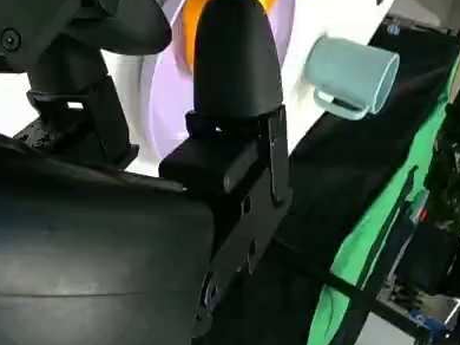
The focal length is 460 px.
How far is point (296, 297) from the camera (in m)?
0.867
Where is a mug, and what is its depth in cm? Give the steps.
Position in the image: (353, 75)
Endpoints: (338, 115), (358, 43)
Span in the image = sqrt((358 - 338)**2 + (115 - 43)**2) = 75 px
Actual span ~ 9.3 cm
Depth = focal length * actual span / span in the image = 460 * 9.3 / 75 = 57.0 cm
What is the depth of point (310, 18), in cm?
53.8
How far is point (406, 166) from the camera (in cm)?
106.2
